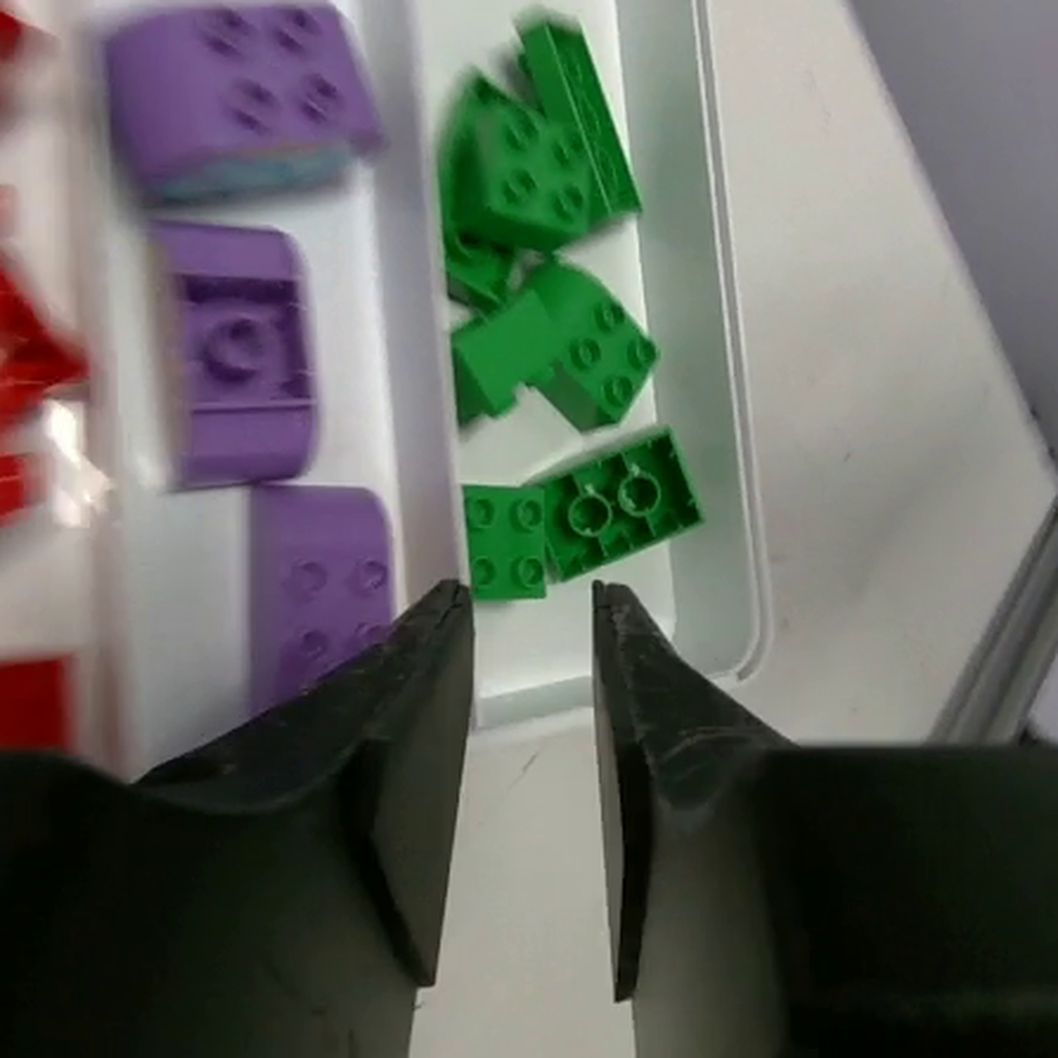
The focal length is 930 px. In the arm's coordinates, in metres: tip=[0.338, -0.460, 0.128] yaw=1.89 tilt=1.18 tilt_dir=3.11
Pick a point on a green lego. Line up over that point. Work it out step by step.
Green lego: at (621, 500)
Spot straight below the gripper: (301, 617)
Gap right in the picture ≈ 0.097 m
Gap up in the picture ≈ 0.038 m
Picture right, in the arm's axes = (cos(yaw), sin(yaw)) = (cos(1.89), sin(1.89)) = (-0.314, 0.949)
Picture up, in the arm's axes = (-sin(yaw), cos(yaw)) = (-0.949, -0.314)
Move = gap right · picture right + gap up · picture up = 0.097 · (-0.314, 0.949) + 0.038 · (-0.949, -0.314) = (-0.067, 0.080) m
Goal = tip + move = (0.338, -0.460) + (-0.067, 0.080) = (0.271, -0.380) m
Length of the move = √((-0.067)² + 0.080²) = 0.104 m
Lined up before the move (within 0.02 m)? 0.104 ≥ 0.02, so no
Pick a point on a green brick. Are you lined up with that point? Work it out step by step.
Green brick: at (552, 46)
Spot straight below the gripper: (301, 617)
Gap right in the picture ≈ 0.062 m
Gap up in the picture ≈ 0.168 m
Picture right, in the arm's axes = (cos(yaw), sin(yaw)) = (cos(1.89), sin(1.89)) = (-0.314, 0.949)
Picture up, in the arm's axes = (-sin(yaw), cos(yaw)) = (-0.949, -0.314)
Move = gap right · picture right + gap up · picture up = 0.062 · (-0.314, 0.949) + 0.168 · (-0.949, -0.314) = (-0.179, 0.006) m
Goal = tip + move = (0.338, -0.460) + (-0.179, 0.006) = (0.159, -0.454) m
Length of the move = √((-0.179)² + 0.006²) = 0.179 m
Lined up (within 0.02 m)? 0.179 ≥ 0.02, so no
